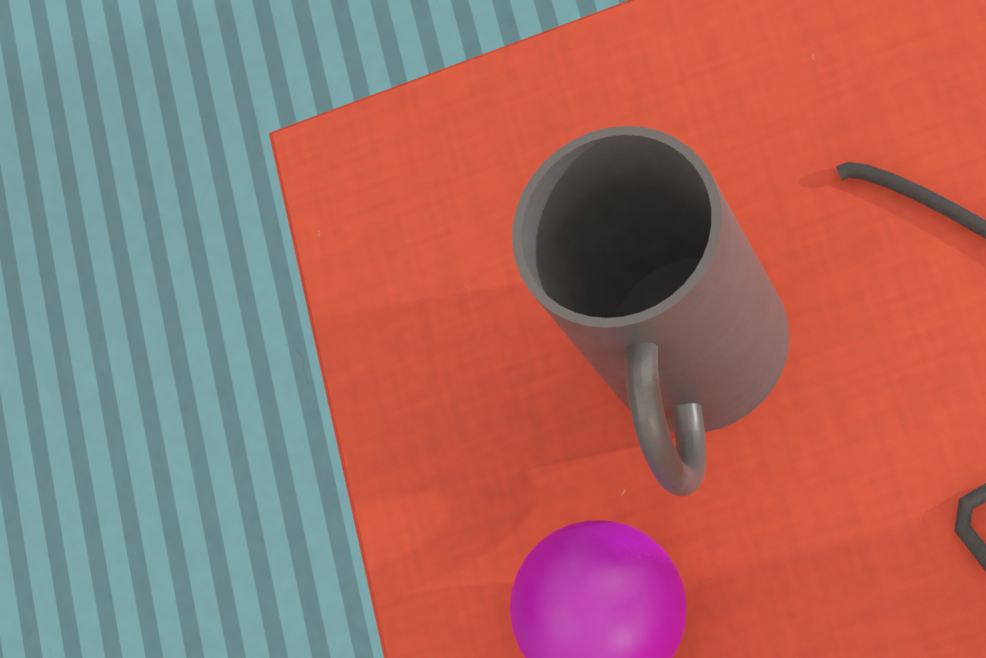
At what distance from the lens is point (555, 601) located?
0.733 meters

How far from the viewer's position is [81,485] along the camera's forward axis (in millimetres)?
1583

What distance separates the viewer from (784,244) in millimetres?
809

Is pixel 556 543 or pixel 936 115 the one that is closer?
pixel 556 543

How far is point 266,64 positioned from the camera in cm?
164.8

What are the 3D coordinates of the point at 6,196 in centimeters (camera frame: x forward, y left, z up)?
(167.7, 34.7, 9.4)

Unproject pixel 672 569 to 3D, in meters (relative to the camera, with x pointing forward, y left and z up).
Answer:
(0.748, -0.057, -0.077)

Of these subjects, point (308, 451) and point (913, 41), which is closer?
point (913, 41)

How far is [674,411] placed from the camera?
769mm

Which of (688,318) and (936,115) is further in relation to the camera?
(936,115)

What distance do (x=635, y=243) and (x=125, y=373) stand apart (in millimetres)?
864

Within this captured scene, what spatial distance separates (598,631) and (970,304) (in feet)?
0.561

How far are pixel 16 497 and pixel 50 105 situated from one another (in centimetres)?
29.1

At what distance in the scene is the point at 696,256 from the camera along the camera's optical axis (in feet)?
2.661

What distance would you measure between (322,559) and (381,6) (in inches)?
15.51

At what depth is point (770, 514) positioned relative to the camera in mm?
779

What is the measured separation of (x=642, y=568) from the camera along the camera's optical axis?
0.737 meters
